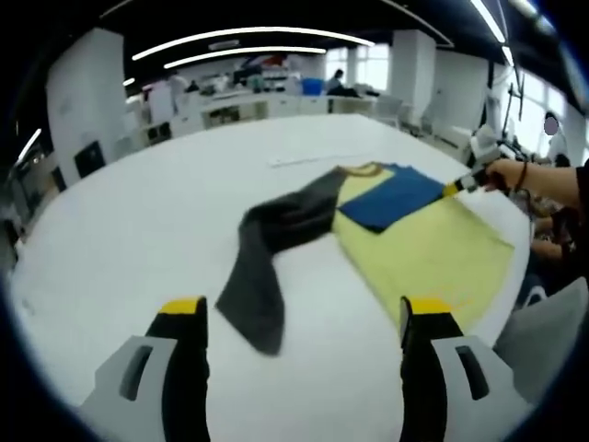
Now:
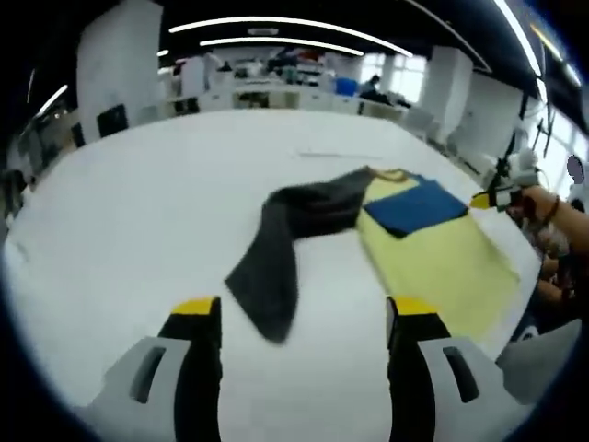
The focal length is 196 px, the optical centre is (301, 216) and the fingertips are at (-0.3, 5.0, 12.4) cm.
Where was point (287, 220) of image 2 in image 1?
[262, 237]
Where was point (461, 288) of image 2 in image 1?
[450, 271]
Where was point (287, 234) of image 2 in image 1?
[264, 251]
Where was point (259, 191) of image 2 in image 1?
[234, 210]
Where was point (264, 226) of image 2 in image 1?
[242, 248]
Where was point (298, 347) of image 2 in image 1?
[292, 356]
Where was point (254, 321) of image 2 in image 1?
[246, 336]
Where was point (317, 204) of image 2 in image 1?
[289, 215]
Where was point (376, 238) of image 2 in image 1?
[354, 237]
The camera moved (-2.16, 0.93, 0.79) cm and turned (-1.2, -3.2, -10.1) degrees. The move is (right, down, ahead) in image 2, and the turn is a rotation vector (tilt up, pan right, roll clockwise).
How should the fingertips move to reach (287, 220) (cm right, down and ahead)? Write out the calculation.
In image 1: (262, 237)
Lens distortion: too large to triangulate
Depth ≈ 25.9 cm
Right of the camera = (x − centre x) × depth / focal length = (287 − 301) × 25.9 / 196 = -1.8 cm
Down from the camera = (y − centre y) × depth / focal length = (220 − 216) × 25.9 / 196 = 0.5 cm
From the fingertips = (right, down, depth) − fingertips = (-1.8, 0.5, 25.9) − (-0.3, 5.0, 12.4) = (-1.5, -4.5, 13.5) cm
Is that point where the fingertips would close? no
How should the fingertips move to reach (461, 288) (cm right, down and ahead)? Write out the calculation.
In image 1: (450, 271)
Lens distortion: too large to triangulate
Depth ≈ 20.8 cm
Right of the camera ≈ 24.3 cm
Down from the camera ≈ 11.0 cm
From the fingertips = (right, down, depth) − fingertips = (24.3, 11.0, 20.8) − (-0.3, 5.0, 12.4) = (24.6, 6.0, 8.4) cm
Is that point where the fingertips would close? no
